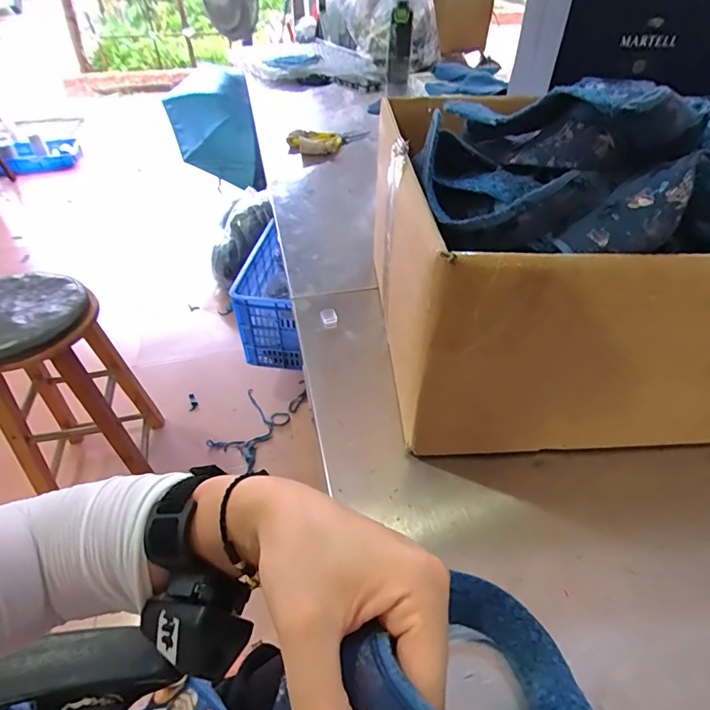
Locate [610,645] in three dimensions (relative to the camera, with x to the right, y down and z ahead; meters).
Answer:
(0.167, 0.190, 0.291)

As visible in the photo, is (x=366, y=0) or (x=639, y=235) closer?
(x=639, y=235)

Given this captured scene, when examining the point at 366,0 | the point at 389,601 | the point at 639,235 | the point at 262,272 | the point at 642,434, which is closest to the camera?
the point at 389,601

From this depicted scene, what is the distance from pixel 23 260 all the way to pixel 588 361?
2772 millimetres

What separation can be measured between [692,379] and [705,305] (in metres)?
0.08

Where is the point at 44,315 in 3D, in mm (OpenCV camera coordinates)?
(-636, -80, 914)

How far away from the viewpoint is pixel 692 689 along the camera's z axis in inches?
10.86

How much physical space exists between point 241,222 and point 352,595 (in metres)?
1.91

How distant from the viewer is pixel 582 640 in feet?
0.96

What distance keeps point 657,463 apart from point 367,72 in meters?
1.64

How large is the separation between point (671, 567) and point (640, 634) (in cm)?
6.3

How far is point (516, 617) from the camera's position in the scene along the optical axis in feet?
0.90

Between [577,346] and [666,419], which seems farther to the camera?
[666,419]

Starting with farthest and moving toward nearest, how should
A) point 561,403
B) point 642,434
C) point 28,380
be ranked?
point 28,380, point 642,434, point 561,403

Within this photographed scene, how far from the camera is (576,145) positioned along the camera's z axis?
303mm

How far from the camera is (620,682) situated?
27.6cm

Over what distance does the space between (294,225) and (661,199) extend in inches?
21.99

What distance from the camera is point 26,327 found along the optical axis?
89.2 cm

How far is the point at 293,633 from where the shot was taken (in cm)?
16.2

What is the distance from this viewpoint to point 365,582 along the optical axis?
0.567ft

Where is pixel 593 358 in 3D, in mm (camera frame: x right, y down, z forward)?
(164, 2, 306)

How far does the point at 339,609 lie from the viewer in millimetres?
168

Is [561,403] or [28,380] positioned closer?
[561,403]
